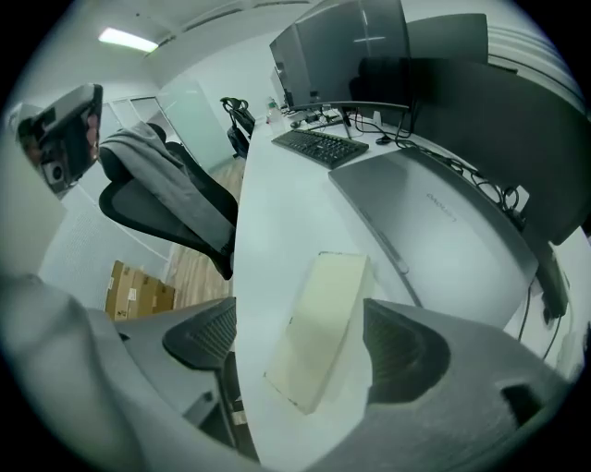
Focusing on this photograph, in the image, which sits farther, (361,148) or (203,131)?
(203,131)

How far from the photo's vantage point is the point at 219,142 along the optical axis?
277.6 cm

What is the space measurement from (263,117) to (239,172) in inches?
46.29

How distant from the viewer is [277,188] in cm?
32.5

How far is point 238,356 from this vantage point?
0.141 meters

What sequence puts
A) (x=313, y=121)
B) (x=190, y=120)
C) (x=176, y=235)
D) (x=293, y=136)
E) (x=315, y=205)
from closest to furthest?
(x=315, y=205)
(x=176, y=235)
(x=293, y=136)
(x=313, y=121)
(x=190, y=120)

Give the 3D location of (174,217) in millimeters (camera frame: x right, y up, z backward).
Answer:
(-434, 64, -404)

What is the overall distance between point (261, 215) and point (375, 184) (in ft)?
0.741

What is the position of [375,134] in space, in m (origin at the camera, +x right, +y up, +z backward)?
(0.274, 0.349, -0.374)

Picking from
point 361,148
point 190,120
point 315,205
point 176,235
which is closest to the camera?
point 315,205

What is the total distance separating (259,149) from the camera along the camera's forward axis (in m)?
0.587

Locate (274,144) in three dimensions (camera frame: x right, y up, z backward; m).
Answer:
(-0.098, 0.418, -0.561)

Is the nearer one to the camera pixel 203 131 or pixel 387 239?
pixel 387 239

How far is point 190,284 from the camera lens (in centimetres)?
124.4

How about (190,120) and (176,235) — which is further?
(190,120)

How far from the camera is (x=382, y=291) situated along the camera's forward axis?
5.56 inches

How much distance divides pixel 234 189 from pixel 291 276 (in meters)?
2.289

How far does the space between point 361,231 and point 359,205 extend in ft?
0.128

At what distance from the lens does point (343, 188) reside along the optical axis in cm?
22.5

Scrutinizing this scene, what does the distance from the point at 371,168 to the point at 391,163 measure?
48 mm

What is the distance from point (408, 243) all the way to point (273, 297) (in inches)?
7.28

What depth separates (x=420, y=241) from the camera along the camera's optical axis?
13.6 cm

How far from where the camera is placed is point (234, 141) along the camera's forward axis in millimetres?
1200
